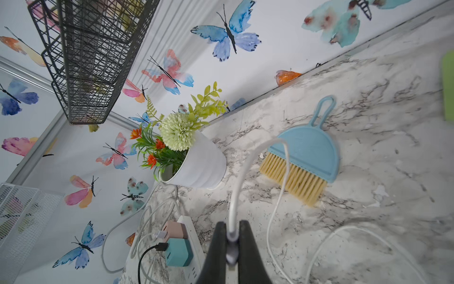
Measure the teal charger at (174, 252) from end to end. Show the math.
Actual size ≈ 5.1 cm
Edges: (165, 252), (192, 252)
Size in the image = 192 − 165 = 27 px
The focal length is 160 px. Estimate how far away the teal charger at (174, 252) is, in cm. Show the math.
Depth = focal length × actual size ÷ size in the image = 160 × 5.1 ÷ 27 = 30.2 cm
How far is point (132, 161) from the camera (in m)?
0.743
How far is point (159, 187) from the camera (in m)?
0.655
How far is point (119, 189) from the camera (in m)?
0.691
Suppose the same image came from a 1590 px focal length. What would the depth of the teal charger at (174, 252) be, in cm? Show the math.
Depth = focal length × actual size ÷ size in the image = 1590 × 5.1 ÷ 27 = 300.3 cm
